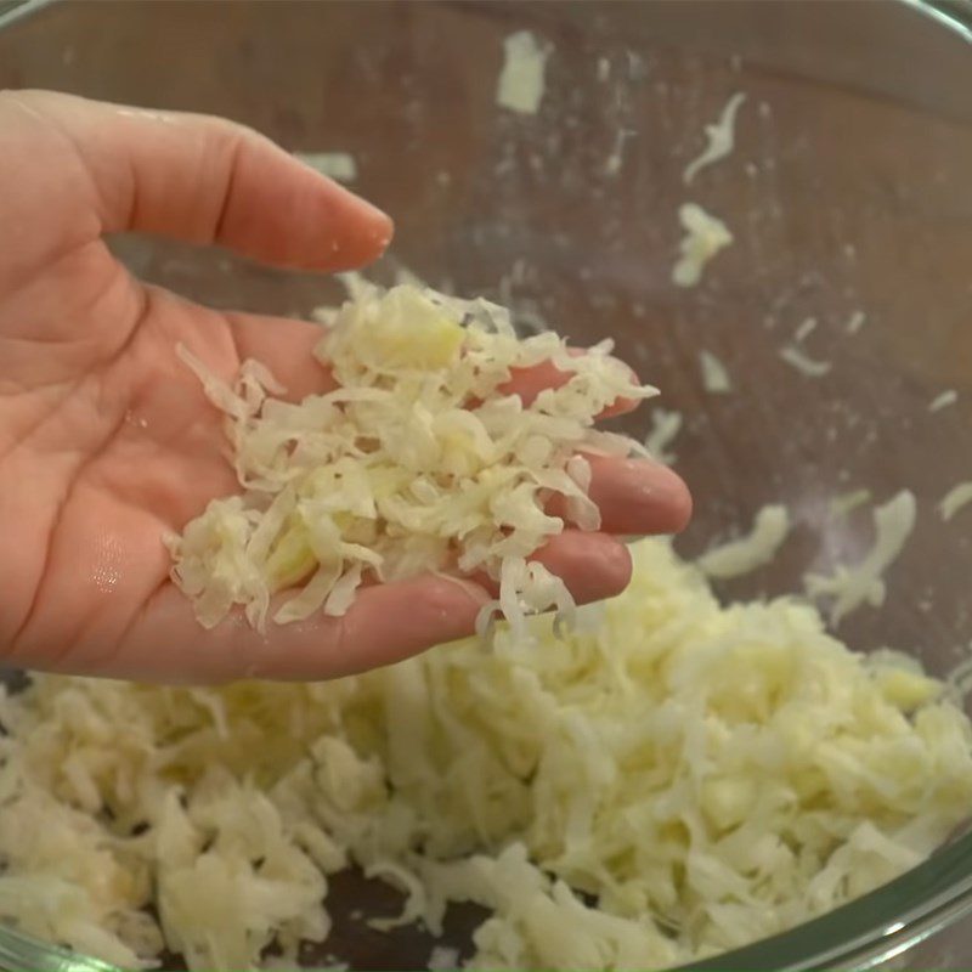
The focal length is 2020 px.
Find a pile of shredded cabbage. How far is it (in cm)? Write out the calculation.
Position in the image: (402, 461)
Opposite edges: (169, 544), (632, 377)
Size in the image = √((632 − 169)² + (544 − 377)²) = 492 px
Physical size ≈ 9.0 cm
Distance = focal length × physical size ÷ size in the image = 2020 × 9.0 ÷ 492 = 37.0 cm
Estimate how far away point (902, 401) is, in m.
0.444
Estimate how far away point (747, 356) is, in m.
0.472
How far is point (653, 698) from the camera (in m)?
0.412
